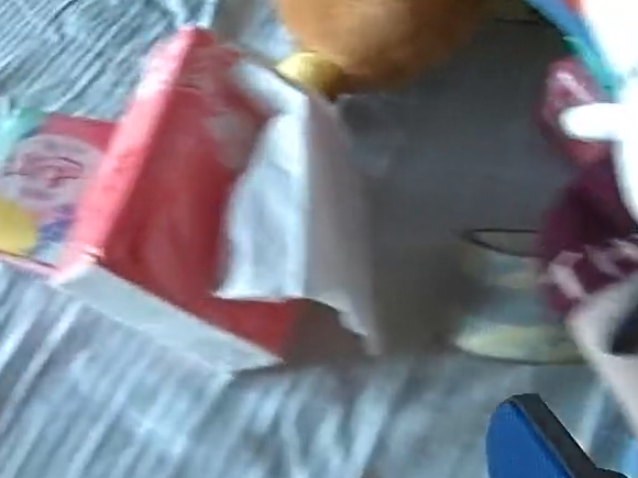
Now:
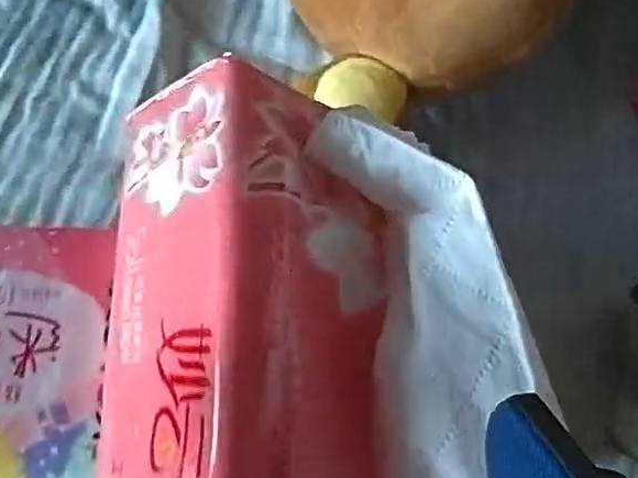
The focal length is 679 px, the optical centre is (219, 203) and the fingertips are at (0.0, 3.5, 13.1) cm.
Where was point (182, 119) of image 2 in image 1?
[166, 56]
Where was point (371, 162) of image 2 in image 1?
[257, 84]
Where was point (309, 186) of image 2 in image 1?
[220, 95]
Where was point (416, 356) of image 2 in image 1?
[246, 188]
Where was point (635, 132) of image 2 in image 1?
[534, 135]
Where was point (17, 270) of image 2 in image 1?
[67, 136]
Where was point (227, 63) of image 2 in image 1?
[195, 30]
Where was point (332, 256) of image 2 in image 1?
[222, 133]
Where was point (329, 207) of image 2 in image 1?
[231, 109]
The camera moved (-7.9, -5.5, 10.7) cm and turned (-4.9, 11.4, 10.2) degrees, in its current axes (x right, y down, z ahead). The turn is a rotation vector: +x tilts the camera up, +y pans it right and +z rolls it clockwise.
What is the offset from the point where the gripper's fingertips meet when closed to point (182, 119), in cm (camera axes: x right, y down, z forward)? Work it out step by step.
Match in image 1: (166, 56)
Lens distortion: small
Corrected for the turn = (166, 56) rotated by (4.9, -11.4, -10.2) degrees = (-9, 12)
Shift in x = -9 - 182 = -191 px
Pixels from centre = -9 - 219 = -228 px
Depth = (focal length * move right - pixels from centre * move ahead) / shift = (679 * (-7.9) - (-228) * 10.7) / (-191) = (-5364.1 - (-2439.6)) / (-191) = -2924.5 / (-191) = 15.3 cm
Right of the camera = (x - centre x) * depth / focal length = (182 - 219) * 15.3 / 679 = -0.8 cm
Down from the camera = (y - centre y) * depth / focal length = (119 - 203) * 15.3 / 679 = -1.9 cm
Offset = (right, down, depth) - fingertips = (-0.8, -1.9, 15.3) - (0.0, 3.5, 13.1) = (-0.8, -5.4, 2.2) cm
Would closing now pinch that exact spot? no
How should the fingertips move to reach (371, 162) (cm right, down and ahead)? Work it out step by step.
Match in image 1: (257, 84)
Lens distortion: small
Corrected for the turn = (257, 84) rotated by (4.9, -11.4, -10.2) degrees = (93, 29)
Shift in x = 93 - 371 = -278 px
Pixels from centre = 93 - 219 = -126 px
Depth = (focal length * move right - pixels from centre * move ahead) / shift = (679 * (-7.9) - (-126) * 10.7) / (-278) = (-5364.1 - (-1348.2)) / (-278) = -4015.9 / (-278) = 14.4 cm
Right of the camera = (x - centre x) * depth / focal length = (371 - 219) * 14.4 / 679 = 3.2 cm
Down from the camera = (y - centre y) * depth / focal length = (162 - 203) * 14.4 / 679 = -0.9 cm
Offset = (right, down, depth) - fingertips = (3.2, -0.9, 14.4) - (0.0, 3.5, 13.1) = (3.2, -4.4, 1.3) cm
Would closing now pinch that exact spot? no
